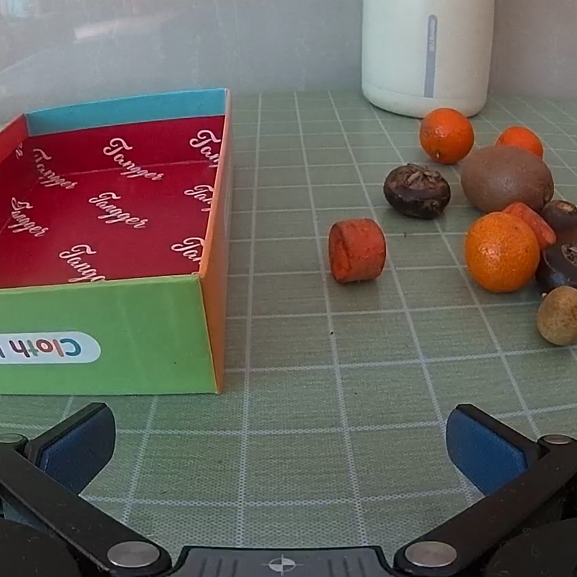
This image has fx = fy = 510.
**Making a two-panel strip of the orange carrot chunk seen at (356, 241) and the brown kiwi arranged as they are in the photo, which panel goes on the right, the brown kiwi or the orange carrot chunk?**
The brown kiwi.

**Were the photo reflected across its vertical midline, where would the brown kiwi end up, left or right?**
Left.

